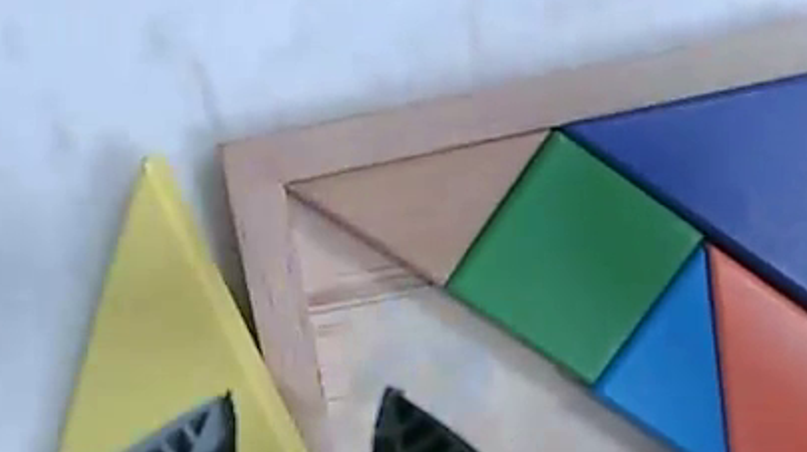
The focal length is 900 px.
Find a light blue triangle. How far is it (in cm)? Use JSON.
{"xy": [668, 369], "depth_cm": 16.8}
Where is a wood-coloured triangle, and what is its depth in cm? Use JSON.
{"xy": [419, 200], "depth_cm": 16.4}
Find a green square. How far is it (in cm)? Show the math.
Position in the image: (572, 255)
Opposite edges: (520, 336), (628, 184)
Size in the image = √((628 − 520)² + (336 − 184)²) = 186 px
Physical size ≈ 3.4 cm
Depth = focal length × physical size / size in the image = 900 × 3.4 / 186 = 16.5 cm
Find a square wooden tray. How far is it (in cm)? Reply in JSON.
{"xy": [529, 112], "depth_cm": 16.2}
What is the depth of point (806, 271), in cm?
16.7
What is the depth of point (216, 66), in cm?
16.5
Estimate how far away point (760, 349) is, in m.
0.168
